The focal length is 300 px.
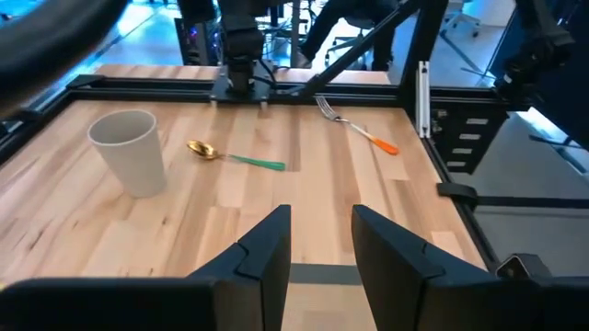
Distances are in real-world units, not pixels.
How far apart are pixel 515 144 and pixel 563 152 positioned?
0.322 meters

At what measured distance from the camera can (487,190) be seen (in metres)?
1.838

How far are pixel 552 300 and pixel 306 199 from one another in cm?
42.8

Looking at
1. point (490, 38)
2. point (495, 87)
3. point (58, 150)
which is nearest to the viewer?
point (58, 150)

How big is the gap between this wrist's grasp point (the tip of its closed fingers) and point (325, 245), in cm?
30.3

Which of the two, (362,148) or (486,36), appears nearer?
(362,148)

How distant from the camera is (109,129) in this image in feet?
1.374

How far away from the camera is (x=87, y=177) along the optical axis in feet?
1.583

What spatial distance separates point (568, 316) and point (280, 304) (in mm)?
62

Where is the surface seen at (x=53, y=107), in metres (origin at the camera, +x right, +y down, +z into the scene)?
(-0.505, -0.128, 0.613)

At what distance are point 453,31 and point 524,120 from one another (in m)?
1.880

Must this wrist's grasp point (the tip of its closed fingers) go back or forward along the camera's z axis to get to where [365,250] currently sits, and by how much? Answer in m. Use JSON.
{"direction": "back", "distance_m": 0.019}

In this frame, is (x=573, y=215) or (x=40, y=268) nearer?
(x=40, y=268)

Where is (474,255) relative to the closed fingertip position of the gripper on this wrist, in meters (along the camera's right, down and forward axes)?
(0.226, 0.096, 0.284)

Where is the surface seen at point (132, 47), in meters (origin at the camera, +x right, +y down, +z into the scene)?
(-1.721, -1.275, 3.105)

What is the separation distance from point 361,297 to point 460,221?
0.660 ft

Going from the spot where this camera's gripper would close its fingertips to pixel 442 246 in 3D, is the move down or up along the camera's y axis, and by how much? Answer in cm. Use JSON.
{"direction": "down", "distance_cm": 8.7}

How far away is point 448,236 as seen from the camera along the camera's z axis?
414mm

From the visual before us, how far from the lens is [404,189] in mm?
481

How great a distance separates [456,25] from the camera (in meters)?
3.964

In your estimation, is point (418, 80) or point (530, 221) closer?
point (418, 80)

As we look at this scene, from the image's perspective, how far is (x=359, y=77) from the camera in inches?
30.06

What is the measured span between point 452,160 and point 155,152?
693 mm

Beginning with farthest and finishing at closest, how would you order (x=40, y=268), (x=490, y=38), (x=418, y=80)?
1. (x=490, y=38)
2. (x=418, y=80)
3. (x=40, y=268)

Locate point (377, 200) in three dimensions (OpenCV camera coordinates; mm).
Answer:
(126, 50, 462)

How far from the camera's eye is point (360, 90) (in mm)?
706

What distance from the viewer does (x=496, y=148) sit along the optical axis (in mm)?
2181
